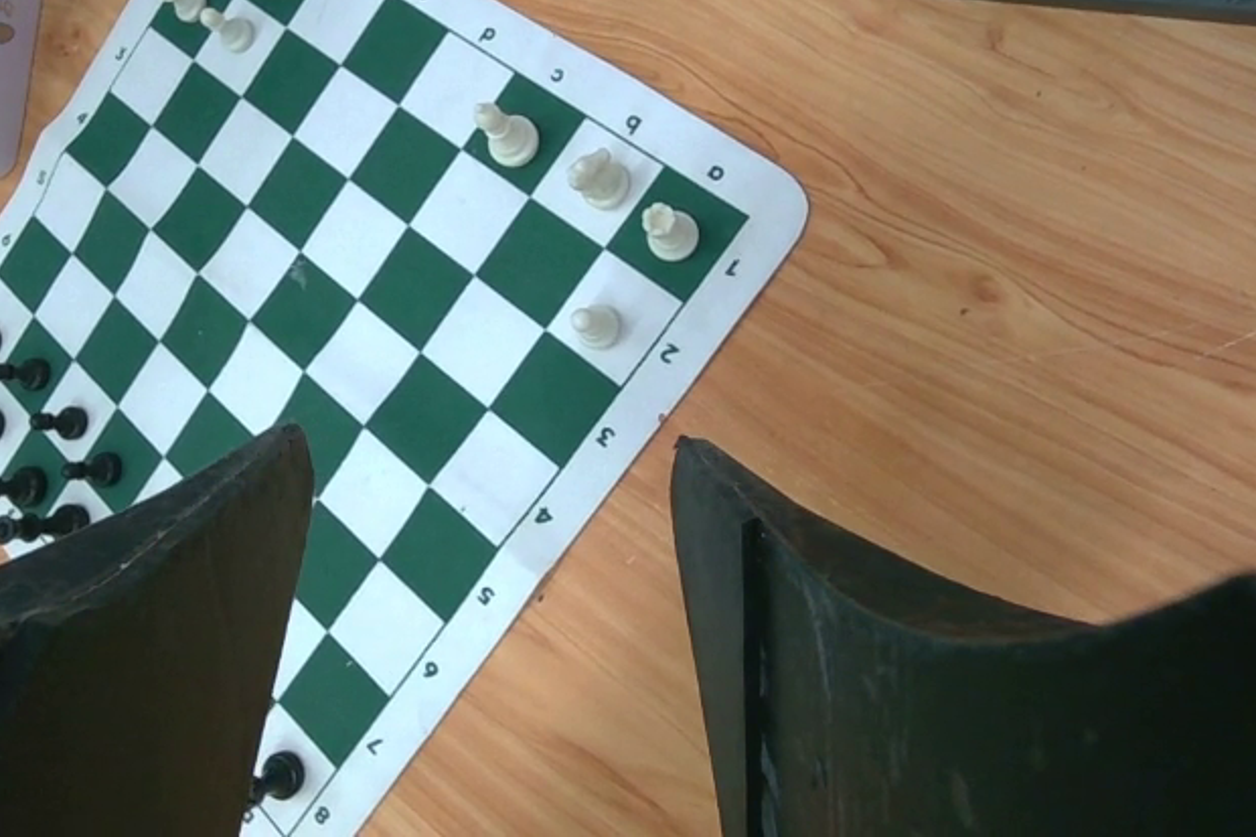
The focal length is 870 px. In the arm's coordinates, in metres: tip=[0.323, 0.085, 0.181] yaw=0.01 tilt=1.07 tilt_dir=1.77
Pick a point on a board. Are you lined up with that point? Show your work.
Board: at (270, 258)
Going straight down, the gripper lands at: (666, 470)
Gap right in the picture ≈ -0.168 m
Gap up in the picture ≈ 0.093 m
Picture right, in the arm's axes = (cos(yaw), sin(yaw)) = (cos(0.01), sin(0.01)) = (1.000, 0.010)
Picture up, in the arm's axes = (-sin(yaw), cos(yaw)) = (-0.010, 1.000)
Move = gap right · picture right + gap up · picture up = -0.168 · (1.000, 0.010) + 0.093 · (-0.010, 1.000) = (-0.169, 0.091) m
New position = tip + move = (0.323, 0.085) + (-0.169, 0.091) = (0.154, 0.176) m
Length of the move = √((-0.169)² + 0.091²) = 0.192 m
Lined up (within 0.02 m)? 0.192 ≥ 0.02, so no
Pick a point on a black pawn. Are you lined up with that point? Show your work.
Black pawn: at (104, 467)
Going straight down, the gripper lands at: (666, 470)
Gap right in the picture ≈ -0.254 m
Gap up in the picture ≈ 0.005 m
Picture right, in the arm's axes = (cos(yaw), sin(yaw)) = (cos(0.01), sin(0.01)) = (1.000, 0.010)
Picture up, in the arm's axes = (-sin(yaw), cos(yaw)) = (-0.010, 1.000)
Move = gap right · picture right + gap up · picture up = -0.254 · (1.000, 0.010) + 0.005 · (-0.010, 1.000) = (-0.254, 0.002) m
New position = tip + move = (0.323, 0.085) + (-0.254, 0.002) = (0.069, 0.087) m
Length of the move = √((-0.254)² + 0.002²) = 0.254 m
Lined up (within 0.02 m)? 0.254 ≥ 0.02, so no
